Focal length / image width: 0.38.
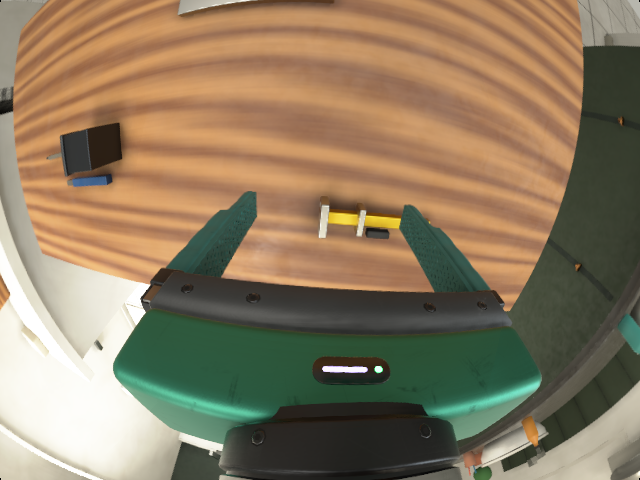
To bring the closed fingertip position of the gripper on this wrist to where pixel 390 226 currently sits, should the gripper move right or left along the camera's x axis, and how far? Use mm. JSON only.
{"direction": "right", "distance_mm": 82}

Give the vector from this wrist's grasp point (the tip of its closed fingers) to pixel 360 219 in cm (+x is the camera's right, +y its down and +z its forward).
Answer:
(4.0, 0.2, 7.8)

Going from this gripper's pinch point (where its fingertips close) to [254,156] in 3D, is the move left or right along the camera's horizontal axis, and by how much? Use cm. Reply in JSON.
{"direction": "left", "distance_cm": 9.0}

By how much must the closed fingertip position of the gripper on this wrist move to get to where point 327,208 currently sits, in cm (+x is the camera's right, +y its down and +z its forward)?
(0.0, -1.0, 6.7)

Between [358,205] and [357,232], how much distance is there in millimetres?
34

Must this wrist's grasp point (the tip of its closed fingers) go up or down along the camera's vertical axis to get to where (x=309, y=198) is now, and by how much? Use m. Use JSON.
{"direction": "up", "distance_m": 0.027}

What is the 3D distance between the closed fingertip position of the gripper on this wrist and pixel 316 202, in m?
0.103

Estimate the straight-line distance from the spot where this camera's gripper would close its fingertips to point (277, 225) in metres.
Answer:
0.134

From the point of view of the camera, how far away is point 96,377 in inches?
43.99

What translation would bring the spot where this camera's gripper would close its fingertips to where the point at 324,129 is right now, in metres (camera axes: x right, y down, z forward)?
(-0.004, -0.103, 0.055)

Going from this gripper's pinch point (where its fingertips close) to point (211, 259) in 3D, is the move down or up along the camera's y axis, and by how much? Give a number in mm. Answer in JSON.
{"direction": "down", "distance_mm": 37}

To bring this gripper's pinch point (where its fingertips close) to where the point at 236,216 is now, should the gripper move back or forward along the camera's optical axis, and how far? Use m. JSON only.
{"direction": "back", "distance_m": 0.053}

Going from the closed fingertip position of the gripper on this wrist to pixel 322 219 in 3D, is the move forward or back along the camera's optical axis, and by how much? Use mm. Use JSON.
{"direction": "forward", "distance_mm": 73}

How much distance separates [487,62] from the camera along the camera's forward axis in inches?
7.83

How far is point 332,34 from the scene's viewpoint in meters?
0.204

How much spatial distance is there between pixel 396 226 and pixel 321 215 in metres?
0.101

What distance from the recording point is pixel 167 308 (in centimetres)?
6.3

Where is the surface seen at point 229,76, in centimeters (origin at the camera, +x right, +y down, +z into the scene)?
(-10.9, -19.7, 22.9)

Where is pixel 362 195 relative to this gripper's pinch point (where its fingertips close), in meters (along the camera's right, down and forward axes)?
(0.045, -0.030, 0.093)
